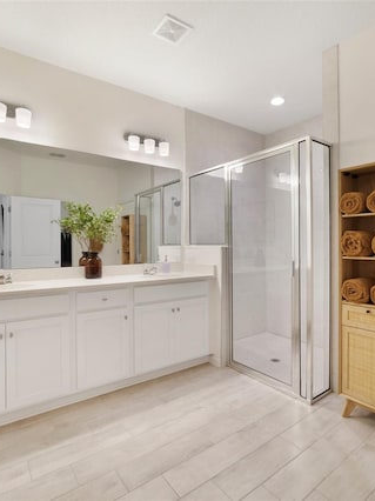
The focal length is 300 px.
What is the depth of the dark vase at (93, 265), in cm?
273.2
